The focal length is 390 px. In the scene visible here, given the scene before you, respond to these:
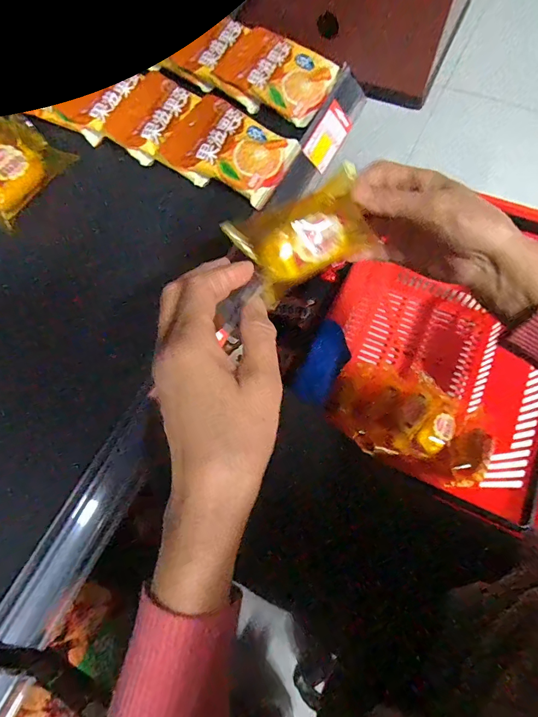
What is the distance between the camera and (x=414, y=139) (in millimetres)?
1054

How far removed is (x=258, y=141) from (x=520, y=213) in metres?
0.434

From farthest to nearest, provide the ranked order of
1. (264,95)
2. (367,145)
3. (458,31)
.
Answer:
1. (367,145)
2. (458,31)
3. (264,95)

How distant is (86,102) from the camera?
0.440 meters

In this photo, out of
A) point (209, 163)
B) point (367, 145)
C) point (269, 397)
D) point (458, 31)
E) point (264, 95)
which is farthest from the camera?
point (367, 145)

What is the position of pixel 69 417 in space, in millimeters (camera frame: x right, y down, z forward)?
(-260, 77, 503)

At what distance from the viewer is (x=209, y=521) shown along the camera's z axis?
0.199m

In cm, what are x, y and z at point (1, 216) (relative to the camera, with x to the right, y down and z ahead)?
(-27.6, -14.7, 39.9)

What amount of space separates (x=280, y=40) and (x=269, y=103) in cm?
8.9

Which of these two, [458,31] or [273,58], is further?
[458,31]

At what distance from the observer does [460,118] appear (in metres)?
0.911

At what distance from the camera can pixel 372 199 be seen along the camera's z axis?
12.00 inches

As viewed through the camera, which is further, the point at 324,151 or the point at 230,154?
the point at 324,151

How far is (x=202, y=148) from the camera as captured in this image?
0.412 m

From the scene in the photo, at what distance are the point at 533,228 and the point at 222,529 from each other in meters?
0.654

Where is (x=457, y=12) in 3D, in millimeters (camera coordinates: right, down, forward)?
(395, -727, 812)

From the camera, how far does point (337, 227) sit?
0.298 meters

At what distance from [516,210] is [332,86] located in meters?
0.346

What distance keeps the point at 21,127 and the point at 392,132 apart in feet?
3.211

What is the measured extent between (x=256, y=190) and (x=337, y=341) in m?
0.238

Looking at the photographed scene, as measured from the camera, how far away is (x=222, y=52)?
1.517 feet

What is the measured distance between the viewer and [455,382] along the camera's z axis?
74.5cm

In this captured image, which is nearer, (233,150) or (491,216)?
(491,216)
